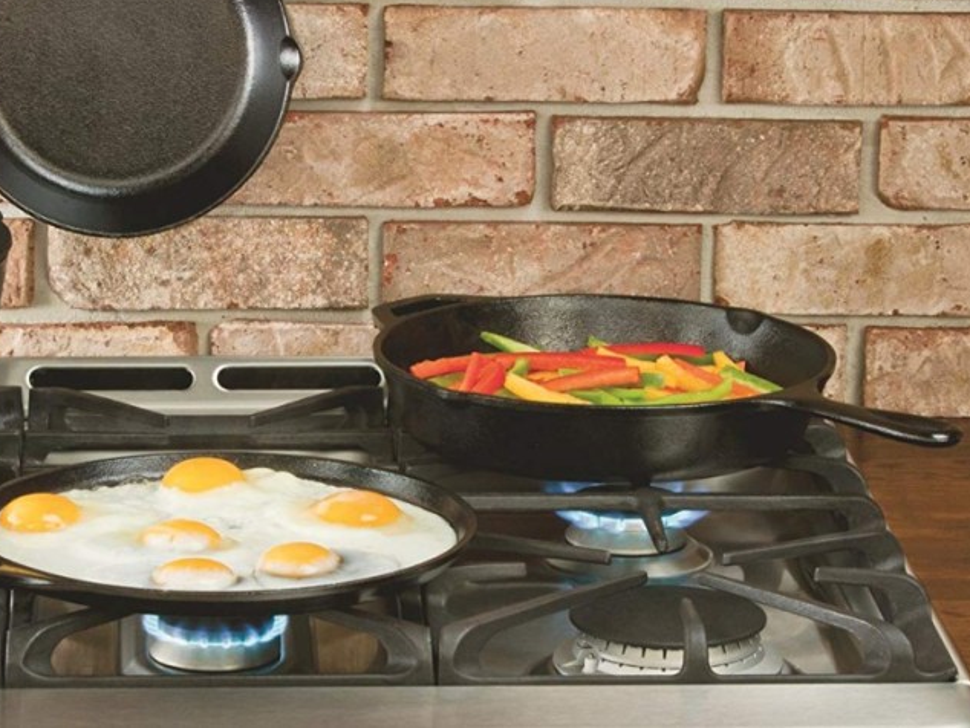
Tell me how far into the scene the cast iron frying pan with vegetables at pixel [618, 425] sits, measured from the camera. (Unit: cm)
The depth of the cast iron frying pan with vegetables at pixel [618, 425] is 149.2 centimeters.

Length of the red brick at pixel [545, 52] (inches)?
Taking its longest dimension, the red brick at pixel [545, 52] measures about 8.2 inches.

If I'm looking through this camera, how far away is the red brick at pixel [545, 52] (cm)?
The red brick at pixel [545, 52] is at a depth of 182.1 centimeters.

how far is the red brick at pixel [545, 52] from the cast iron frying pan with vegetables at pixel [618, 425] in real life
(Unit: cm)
From the cast iron frying pan with vegetables at pixel [618, 425] to the red brick at pixel [545, 52] it is 40.1 centimeters.

